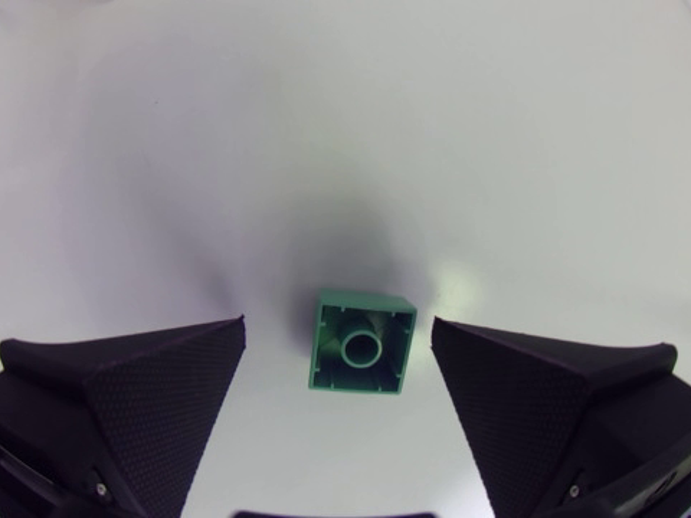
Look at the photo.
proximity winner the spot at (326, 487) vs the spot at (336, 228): The spot at (336, 228).
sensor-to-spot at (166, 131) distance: 5.4 inches.
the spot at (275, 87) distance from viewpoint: 5.4 inches.
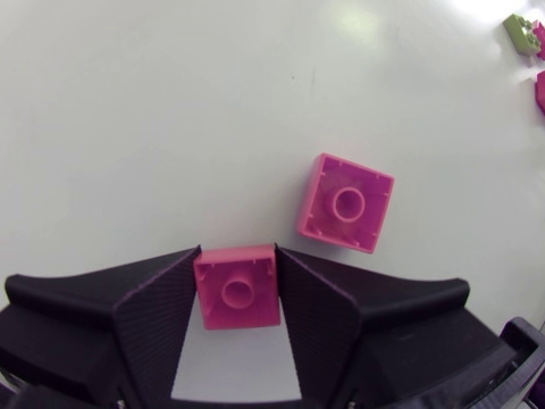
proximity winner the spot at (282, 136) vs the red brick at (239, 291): The red brick at (239, 291).
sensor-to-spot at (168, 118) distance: 4.4 inches.
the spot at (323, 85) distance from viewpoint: 4.4 inches.
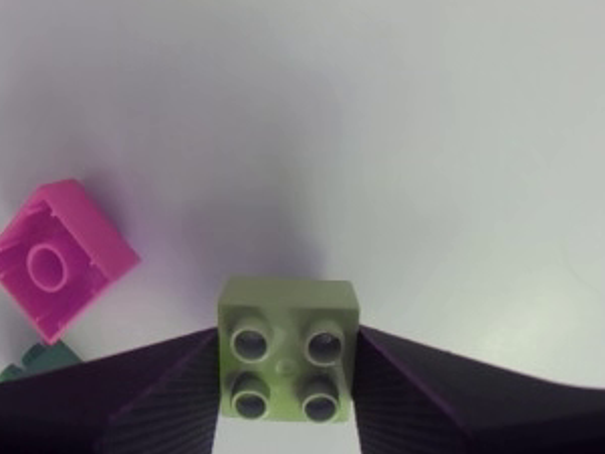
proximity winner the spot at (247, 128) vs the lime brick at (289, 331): The lime brick at (289, 331).
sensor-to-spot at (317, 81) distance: 4.6 inches.
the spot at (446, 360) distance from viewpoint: 2.8 inches.
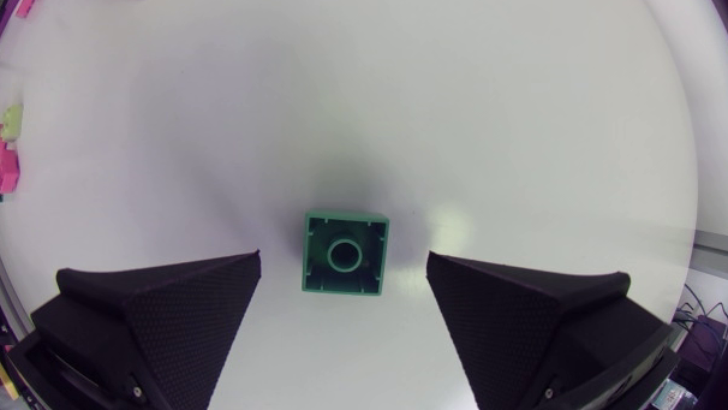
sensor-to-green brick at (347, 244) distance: 4.5 inches.
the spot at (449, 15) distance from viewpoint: 4.7 inches.
